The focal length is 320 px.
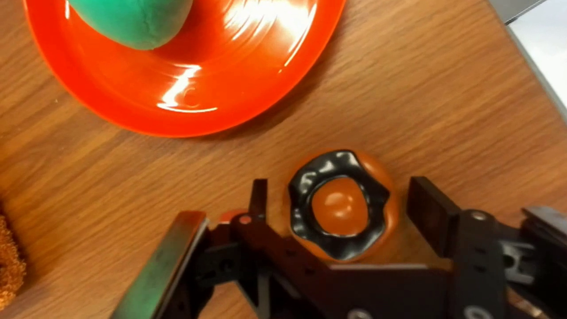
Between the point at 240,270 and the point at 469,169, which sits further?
the point at 469,169

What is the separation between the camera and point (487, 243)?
99mm

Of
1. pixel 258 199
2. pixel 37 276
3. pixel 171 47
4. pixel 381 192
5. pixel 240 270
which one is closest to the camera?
pixel 240 270

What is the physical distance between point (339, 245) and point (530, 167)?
11.4 centimetres

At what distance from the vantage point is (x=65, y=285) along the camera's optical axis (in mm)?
221

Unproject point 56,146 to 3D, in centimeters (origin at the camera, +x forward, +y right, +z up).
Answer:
(21.4, -15.0, 1.0)

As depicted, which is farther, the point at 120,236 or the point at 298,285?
the point at 120,236

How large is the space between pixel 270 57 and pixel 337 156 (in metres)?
0.07

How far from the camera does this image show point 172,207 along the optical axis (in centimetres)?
20.7

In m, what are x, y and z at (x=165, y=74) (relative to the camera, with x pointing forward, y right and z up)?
(0.195, -0.072, 0.052)

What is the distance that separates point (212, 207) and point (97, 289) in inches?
3.93

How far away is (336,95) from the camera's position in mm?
188

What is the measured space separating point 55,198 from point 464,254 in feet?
0.78

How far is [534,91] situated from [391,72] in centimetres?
7.5

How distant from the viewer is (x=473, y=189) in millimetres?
183

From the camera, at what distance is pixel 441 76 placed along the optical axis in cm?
18.0

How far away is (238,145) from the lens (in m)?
0.20

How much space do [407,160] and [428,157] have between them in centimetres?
1.1

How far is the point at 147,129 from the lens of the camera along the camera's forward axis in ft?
0.61

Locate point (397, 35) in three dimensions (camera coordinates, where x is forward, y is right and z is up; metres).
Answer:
(0.181, 0.063, 0.070)

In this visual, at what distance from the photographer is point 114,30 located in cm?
15.5

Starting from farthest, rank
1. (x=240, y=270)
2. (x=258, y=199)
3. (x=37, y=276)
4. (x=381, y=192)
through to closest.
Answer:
(x=37, y=276) > (x=381, y=192) > (x=258, y=199) > (x=240, y=270)
